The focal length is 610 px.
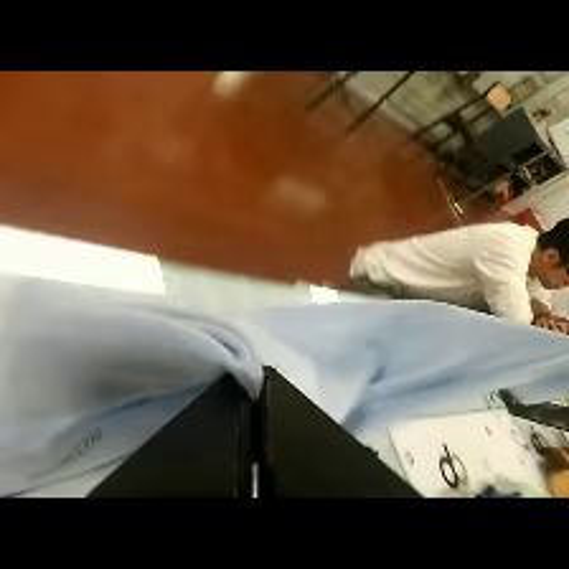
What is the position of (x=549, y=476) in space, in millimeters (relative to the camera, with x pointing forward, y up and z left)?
(1476, -441, -688)

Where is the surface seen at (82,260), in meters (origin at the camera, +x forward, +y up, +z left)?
(0.734, 0.041, 0.220)

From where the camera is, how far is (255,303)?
96.3cm

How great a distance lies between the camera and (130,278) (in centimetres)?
78.1

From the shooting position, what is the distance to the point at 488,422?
1401mm

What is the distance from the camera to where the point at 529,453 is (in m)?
1.47

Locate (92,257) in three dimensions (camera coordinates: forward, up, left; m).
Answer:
(0.749, 0.045, 0.212)

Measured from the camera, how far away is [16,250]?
0.67 m

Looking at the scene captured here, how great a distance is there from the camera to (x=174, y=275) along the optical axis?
85.5cm

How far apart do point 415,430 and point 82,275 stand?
70.6cm

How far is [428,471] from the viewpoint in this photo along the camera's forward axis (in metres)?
1.10

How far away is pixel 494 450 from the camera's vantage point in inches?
52.68

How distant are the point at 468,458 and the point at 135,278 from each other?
81.5 cm

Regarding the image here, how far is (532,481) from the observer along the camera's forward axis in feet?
4.60

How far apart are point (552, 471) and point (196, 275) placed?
110.5cm

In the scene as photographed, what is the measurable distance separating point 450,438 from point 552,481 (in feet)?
1.32
